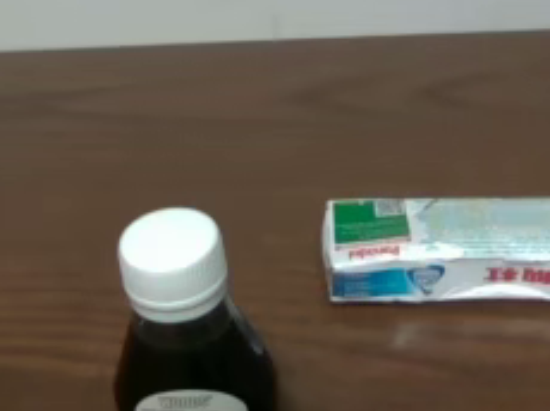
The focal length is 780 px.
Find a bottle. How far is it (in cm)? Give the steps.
Location: (194, 381)
Opposite edges: (118, 369), (268, 356)
Size in the image = √((268 - 118)² + (369 - 356)²) = 151 px
True size ≈ 4.7 cm
Distance from the camera = focal length · true size / size in the image = 780 · 4.7 / 151 = 24.3 cm
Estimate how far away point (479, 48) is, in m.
0.569
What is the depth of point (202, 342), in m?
0.230
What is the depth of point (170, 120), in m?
0.513
